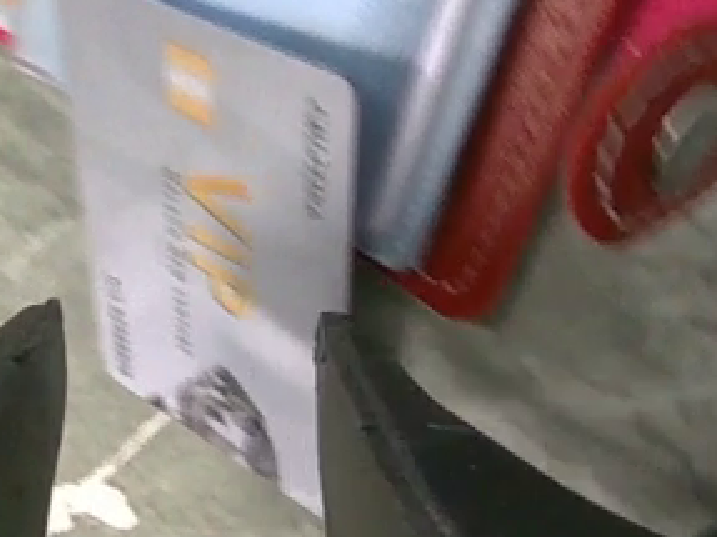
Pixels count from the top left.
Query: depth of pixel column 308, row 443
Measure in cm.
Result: The camera is 17.9 centimetres from pixel column 308, row 443.
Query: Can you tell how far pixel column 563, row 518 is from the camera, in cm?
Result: It's about 8.1 centimetres away.
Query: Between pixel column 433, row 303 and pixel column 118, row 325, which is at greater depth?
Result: I think pixel column 118, row 325.
